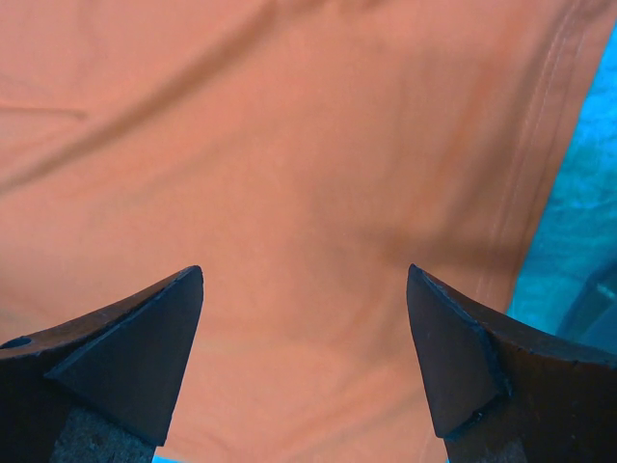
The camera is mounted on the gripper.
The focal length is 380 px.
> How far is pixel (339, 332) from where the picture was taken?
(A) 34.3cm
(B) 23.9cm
B
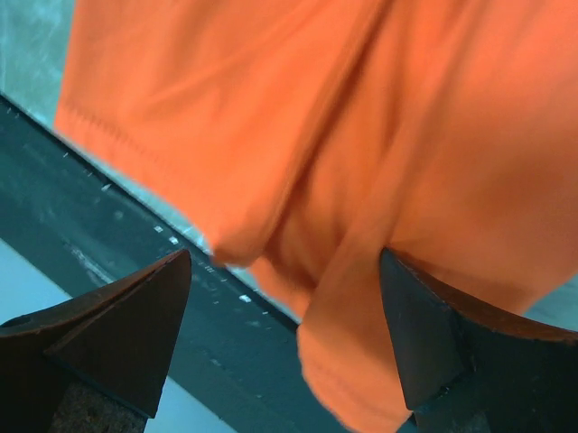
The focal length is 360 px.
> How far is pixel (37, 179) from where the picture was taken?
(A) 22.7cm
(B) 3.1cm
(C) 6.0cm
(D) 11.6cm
A
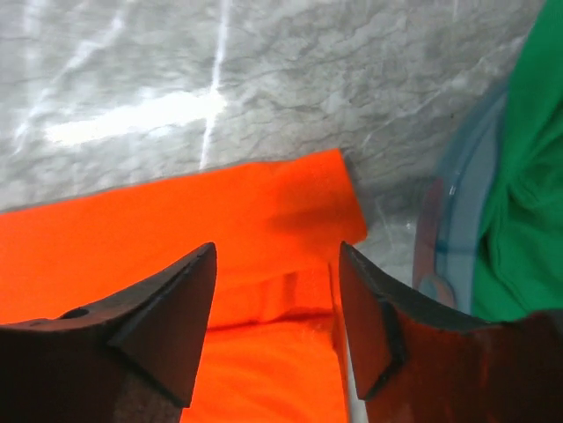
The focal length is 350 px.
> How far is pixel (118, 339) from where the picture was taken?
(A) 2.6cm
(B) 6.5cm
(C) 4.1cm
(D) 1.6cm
B
